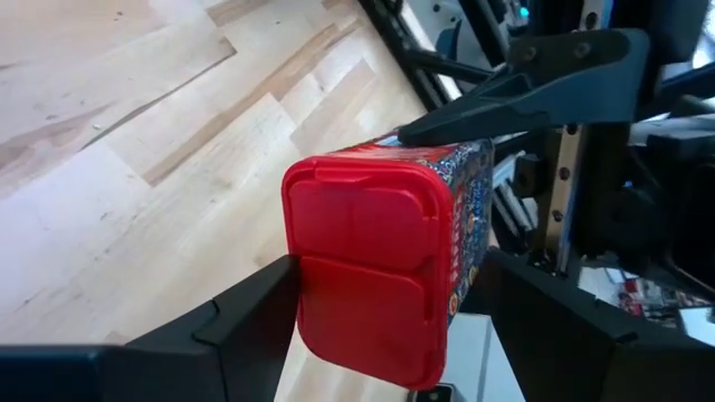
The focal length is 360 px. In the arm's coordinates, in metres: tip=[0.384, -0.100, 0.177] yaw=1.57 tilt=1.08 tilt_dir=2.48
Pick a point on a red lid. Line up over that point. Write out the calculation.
Red lid: pixel (363, 280)
Spot straight below the gripper: (393, 267)
Offset right in the picture ≈ -0.016 m
Offset up in the picture ≈ -0.007 m
Picture right, in the arm's axes = (cos(yaw), sin(yaw)) = (cos(1.57), sin(1.57)) = (0.001, 1.000)
Picture up, in the arm's axes = (-sin(yaw), cos(yaw)) = (-1.000, 0.001)
Move = offset right · picture right + offset up · picture up = -0.016 · (0.001, 1.000) + (-0.007) · (-1.000, 0.001) = (0.007, -0.016) m
New position = tip + move = (0.384, -0.100) + (0.007, -0.016) = (0.391, -0.116) m
Distance to move = √(0.007² + (-0.016)²) = 0.017 m
Lined up to begin with (within 0.02 m)? 0.017 < 0.02, so yes
